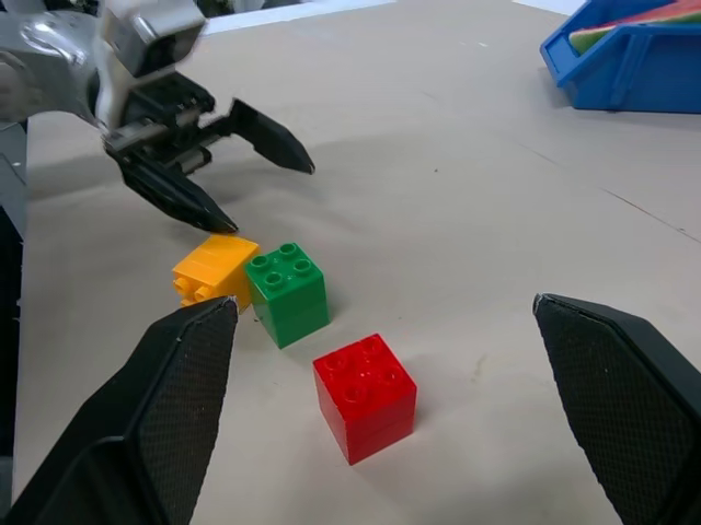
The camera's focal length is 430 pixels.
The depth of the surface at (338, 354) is 17 centimeters.
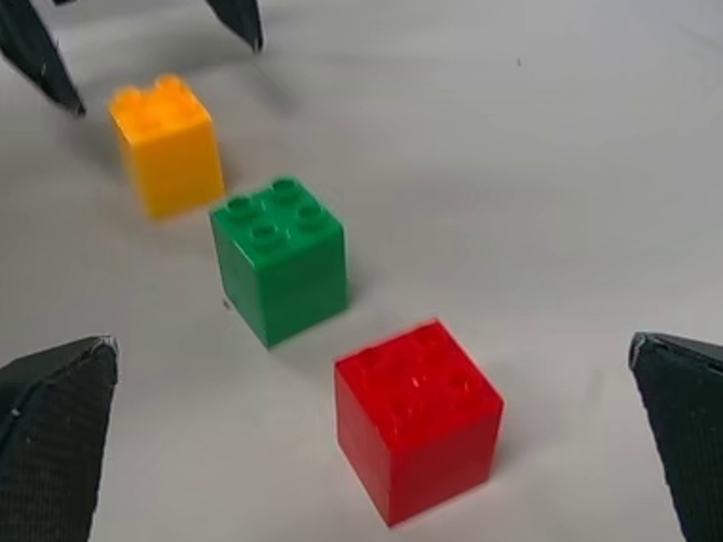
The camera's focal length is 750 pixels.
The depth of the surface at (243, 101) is 34 centimeters.
